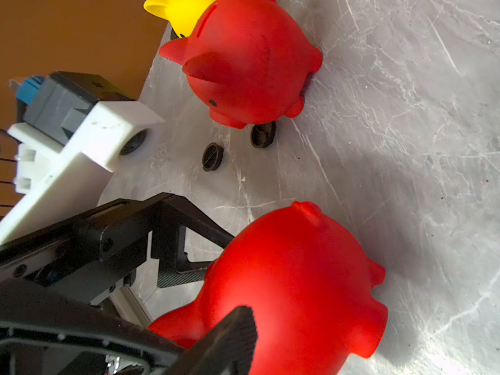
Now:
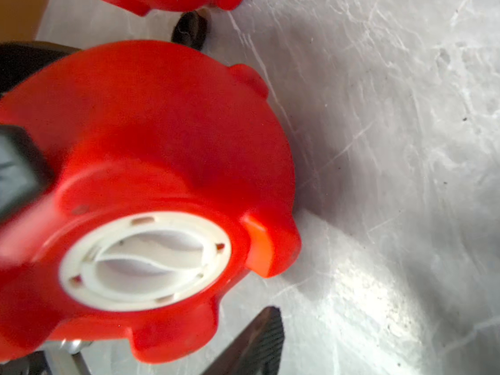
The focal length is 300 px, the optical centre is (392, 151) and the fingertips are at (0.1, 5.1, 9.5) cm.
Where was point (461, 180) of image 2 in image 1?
[441, 233]
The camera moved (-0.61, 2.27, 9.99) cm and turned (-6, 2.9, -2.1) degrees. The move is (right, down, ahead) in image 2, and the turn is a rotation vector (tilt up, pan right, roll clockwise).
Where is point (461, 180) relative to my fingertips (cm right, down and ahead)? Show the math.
In image 1: (441, 233)
Lens distortion: small
Corrected for the turn = (441, 233) rotated by (6, -2.9, 2.1) degrees = (422, 201)
Parallax in x = 422 − 461 = -39 px
Pixels from centre = 422 − 392 = 30 px
Depth = (focal length × move right − pixels from centre × move ahead) / parallax = (300 × (-0.61) − 30 × 9.99) / (-39) = (-183 − 299.7) / (-39) = -482.7 / (-39) = 12.4 cm
Right of the camera = (x − centre x) × depth / focal length = (461 − 392) × 12.4 / 300 = 2.9 cm
Down from the camera = (y − centre y) × depth / focal length = (180 − 151) × 12.4 / 300 = 1.2 cm
From the fingertips = (right, down, depth) − fingertips = (2.9, 1.2, 12.4) − (0.1, 5.1, 9.5) = (2.8, -3.9, 2.9) cm
Between the fingers? no
